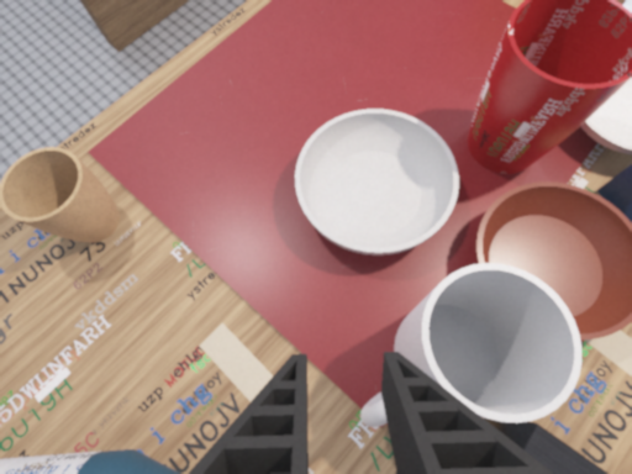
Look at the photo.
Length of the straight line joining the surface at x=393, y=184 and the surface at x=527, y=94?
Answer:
approx. 0.106 metres
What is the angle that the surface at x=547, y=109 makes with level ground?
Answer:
approx. 87°
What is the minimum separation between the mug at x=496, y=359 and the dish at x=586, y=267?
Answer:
approx. 0.005 metres
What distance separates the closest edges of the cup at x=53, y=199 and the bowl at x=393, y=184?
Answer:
approx. 0.135 metres
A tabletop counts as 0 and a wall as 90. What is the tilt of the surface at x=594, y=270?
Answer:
approx. 0°
